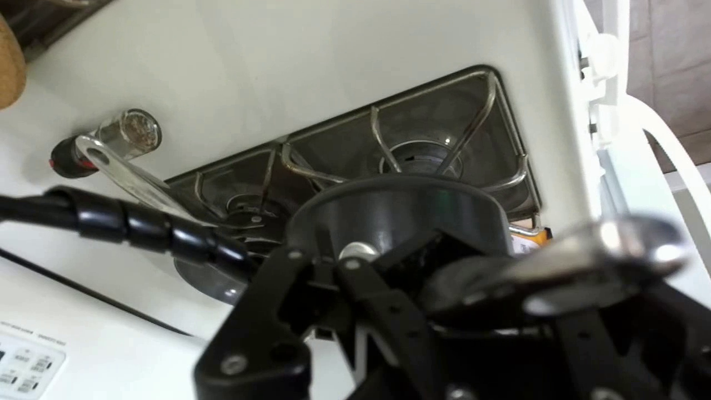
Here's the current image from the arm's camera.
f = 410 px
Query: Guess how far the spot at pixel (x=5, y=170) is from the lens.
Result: around 0.497 m
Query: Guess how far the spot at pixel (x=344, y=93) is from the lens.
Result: around 0.358 m
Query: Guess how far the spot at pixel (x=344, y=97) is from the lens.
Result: around 0.361 m
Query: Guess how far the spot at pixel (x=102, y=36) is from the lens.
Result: around 0.337 m
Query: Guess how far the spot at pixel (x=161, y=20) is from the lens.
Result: around 0.321 m
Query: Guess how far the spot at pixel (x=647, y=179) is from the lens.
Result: around 0.513 m
